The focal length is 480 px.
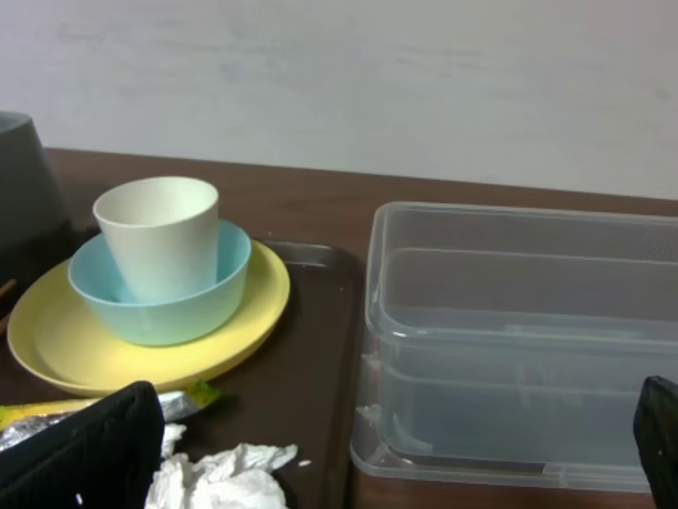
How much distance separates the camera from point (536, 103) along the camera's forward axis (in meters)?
0.52

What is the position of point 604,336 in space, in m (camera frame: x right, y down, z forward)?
(0.204, 0.063, 0.351)

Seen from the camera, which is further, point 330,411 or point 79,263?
point 79,263

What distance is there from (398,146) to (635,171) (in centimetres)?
28.7

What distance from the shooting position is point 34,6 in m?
0.56

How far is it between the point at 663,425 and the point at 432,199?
477mm

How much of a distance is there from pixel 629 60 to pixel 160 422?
0.57m

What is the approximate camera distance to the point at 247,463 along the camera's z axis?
248 millimetres

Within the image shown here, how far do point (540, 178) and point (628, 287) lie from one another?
0.857 ft

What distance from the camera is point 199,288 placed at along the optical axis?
1.112 ft

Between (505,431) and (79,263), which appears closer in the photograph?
(505,431)

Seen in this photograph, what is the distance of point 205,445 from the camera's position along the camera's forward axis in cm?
27.5

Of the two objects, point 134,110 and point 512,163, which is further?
point 134,110

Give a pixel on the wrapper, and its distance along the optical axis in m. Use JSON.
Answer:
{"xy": [21, 419], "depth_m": 0.266}

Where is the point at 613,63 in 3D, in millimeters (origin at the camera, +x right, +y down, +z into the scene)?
(295, -206, 484)

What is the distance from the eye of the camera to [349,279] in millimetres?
409

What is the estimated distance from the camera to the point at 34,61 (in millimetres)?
600

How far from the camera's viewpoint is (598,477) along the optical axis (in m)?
0.25
